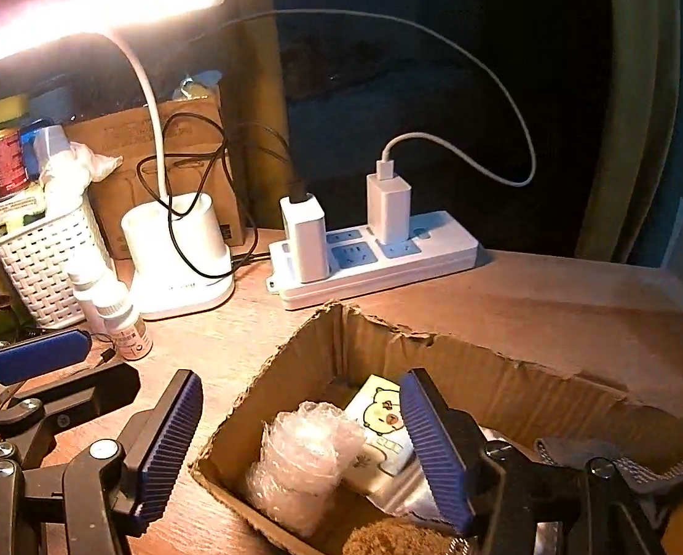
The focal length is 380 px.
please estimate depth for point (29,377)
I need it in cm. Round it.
13 cm
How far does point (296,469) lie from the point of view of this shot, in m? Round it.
0.15 m
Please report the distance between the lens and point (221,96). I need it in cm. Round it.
33 cm
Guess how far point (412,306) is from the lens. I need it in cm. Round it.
32 cm
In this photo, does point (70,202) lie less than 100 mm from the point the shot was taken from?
No
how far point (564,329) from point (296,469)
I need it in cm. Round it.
25 cm
